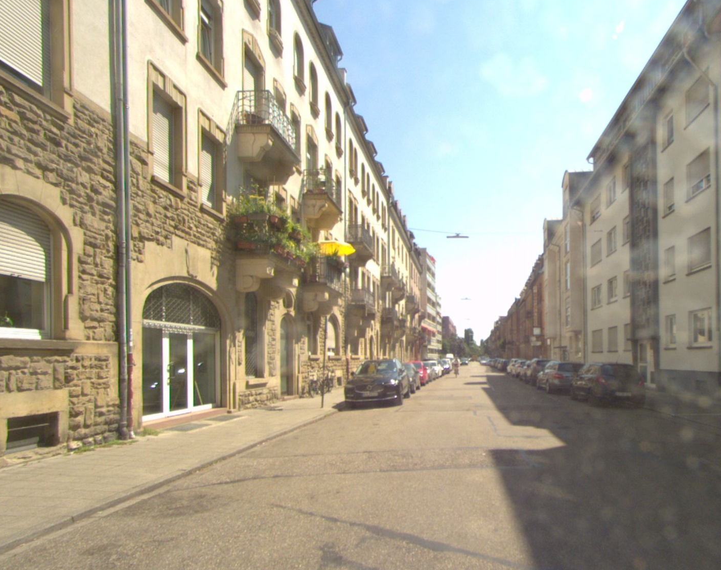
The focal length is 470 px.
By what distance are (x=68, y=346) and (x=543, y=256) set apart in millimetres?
45568

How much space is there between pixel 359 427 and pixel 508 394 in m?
10.0

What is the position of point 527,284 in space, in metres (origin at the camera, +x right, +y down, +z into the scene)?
(27.65, -0.32, 73.24)

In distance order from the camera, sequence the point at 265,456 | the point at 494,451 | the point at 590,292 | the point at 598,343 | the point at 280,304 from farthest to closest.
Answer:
1. the point at 590,292
2. the point at 598,343
3. the point at 280,304
4. the point at 265,456
5. the point at 494,451

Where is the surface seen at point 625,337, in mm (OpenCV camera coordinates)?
(13950, 2597, 22071)

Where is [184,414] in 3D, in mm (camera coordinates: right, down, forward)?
(-4128, 3206, 12119)

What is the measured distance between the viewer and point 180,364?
511 inches

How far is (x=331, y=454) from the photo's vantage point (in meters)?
8.26

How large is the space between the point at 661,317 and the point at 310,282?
1541 cm

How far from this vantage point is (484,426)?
10.5m

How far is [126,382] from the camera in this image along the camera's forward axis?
961cm

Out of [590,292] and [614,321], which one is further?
[590,292]

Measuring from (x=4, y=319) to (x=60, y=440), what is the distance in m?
2.97

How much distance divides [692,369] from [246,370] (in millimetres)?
15666

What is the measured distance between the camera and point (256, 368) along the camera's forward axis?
51.6 feet

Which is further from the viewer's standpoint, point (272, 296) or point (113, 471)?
point (272, 296)

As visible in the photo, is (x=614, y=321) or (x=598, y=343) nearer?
(x=614, y=321)

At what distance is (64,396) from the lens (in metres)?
8.36

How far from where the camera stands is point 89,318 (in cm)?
910

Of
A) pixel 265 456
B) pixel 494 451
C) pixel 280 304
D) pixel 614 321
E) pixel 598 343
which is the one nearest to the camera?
pixel 494 451

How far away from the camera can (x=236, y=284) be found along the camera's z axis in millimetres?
14236

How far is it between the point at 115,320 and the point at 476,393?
14920mm

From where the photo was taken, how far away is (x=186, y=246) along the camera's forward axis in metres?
12.0
